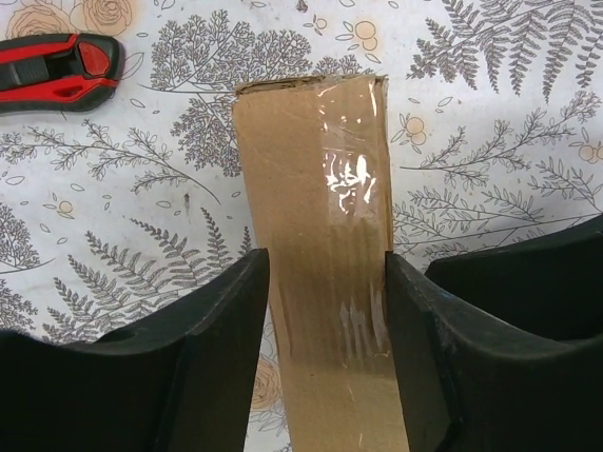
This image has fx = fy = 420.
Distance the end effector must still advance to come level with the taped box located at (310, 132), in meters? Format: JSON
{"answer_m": 0.027}
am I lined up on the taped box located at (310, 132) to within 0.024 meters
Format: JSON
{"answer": false}
